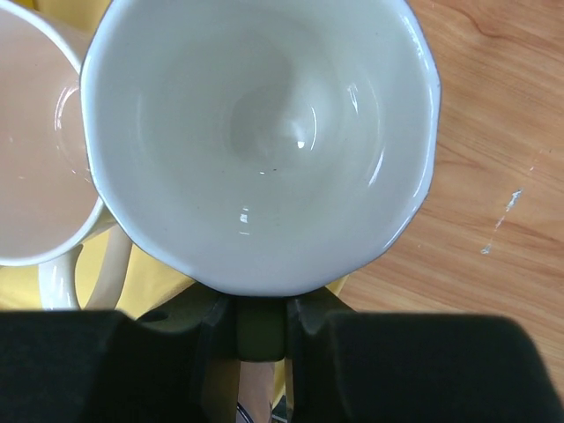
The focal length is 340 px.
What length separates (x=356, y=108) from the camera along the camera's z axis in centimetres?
9.3

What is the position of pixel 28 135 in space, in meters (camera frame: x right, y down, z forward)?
(-0.124, -0.037, 0.168)

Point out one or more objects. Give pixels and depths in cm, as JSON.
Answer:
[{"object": "pinkish cup", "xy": [26, 132], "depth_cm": 16.7}]

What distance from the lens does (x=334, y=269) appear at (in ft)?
0.285

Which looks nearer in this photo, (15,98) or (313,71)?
(313,71)

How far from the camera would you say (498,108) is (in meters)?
0.181

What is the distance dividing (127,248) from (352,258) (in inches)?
5.22

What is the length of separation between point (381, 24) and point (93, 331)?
0.082 m

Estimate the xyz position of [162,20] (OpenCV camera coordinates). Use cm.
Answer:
(-2.7, -4.3, 7.8)

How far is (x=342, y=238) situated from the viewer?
0.089 m

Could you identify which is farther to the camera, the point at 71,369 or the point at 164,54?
the point at 164,54

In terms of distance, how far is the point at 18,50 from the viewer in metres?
0.138

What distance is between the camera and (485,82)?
0.586 ft

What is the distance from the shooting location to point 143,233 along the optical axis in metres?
0.086

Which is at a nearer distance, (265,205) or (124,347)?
(124,347)

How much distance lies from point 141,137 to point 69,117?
0.420 ft

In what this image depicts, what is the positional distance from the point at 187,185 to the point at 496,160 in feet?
0.567

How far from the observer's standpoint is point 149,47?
8.1 cm
